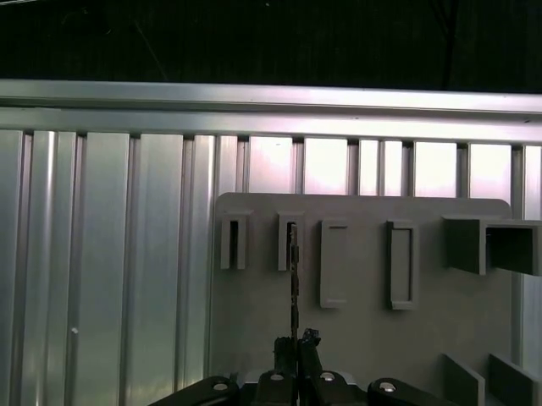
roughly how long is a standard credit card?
About 86 mm

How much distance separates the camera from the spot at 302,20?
1057 millimetres

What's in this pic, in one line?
A wrist camera view of a dark gripper in front of a grey fixture board with rectangular holders, set against ribbed metal.

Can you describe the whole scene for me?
A grey board with several raised rectangular holders sits against a ribbed, silvery metal surface. Dark gripper parts reach in from the bottom edge, with a thin upright piece in front of the board. The top of the frame is very dark.

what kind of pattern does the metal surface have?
It has parallel ribs running up and down the image, with dark grooves between them.

